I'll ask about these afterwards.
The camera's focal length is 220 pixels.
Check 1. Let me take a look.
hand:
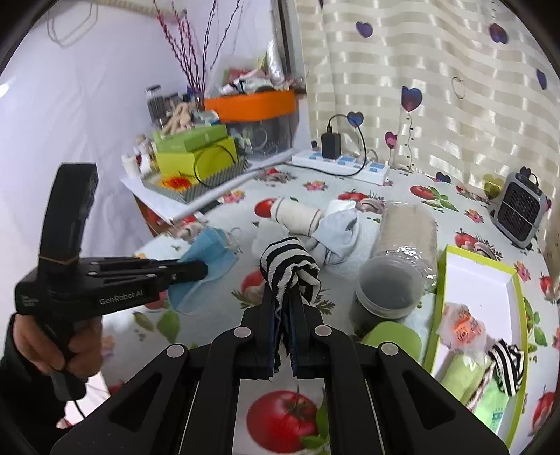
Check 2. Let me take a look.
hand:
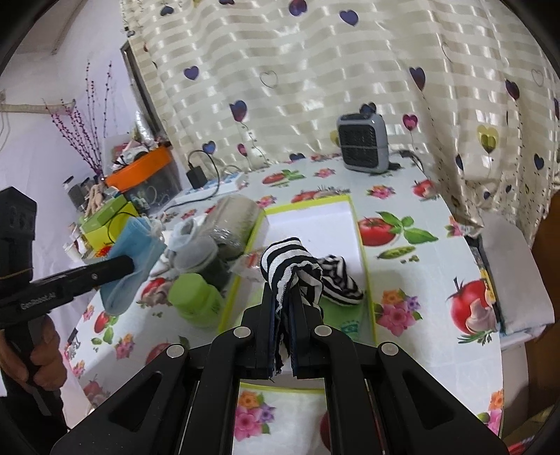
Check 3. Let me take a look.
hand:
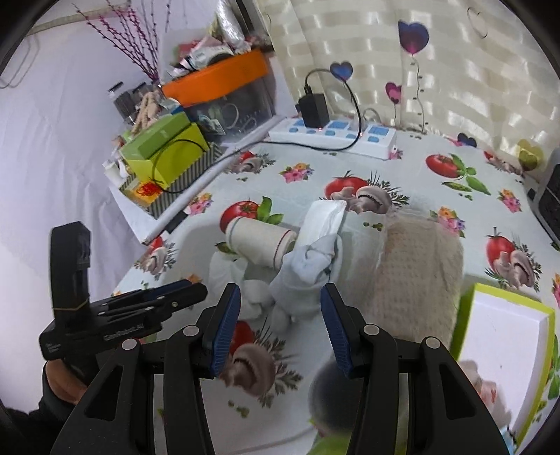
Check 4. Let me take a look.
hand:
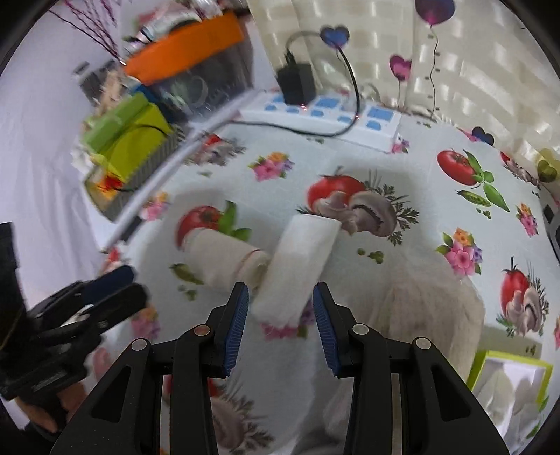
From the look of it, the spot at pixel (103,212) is 29 centimetres from the camera.
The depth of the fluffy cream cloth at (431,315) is 14 centimetres.
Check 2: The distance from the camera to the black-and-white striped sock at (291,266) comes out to 11 centimetres.
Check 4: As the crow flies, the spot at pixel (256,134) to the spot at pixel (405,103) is 26 centimetres.
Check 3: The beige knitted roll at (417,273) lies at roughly 13 centimetres from the camera.
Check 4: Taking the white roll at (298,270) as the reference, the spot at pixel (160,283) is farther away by 5 centimetres.
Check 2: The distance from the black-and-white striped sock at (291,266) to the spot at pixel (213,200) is 53 centimetres.
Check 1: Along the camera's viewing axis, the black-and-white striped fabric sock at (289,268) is 11 centimetres out.
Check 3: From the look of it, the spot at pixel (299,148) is 40 centimetres from the camera.
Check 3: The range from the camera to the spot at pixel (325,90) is 39 centimetres.
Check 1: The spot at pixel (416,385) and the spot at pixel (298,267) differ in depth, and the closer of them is the spot at pixel (416,385).
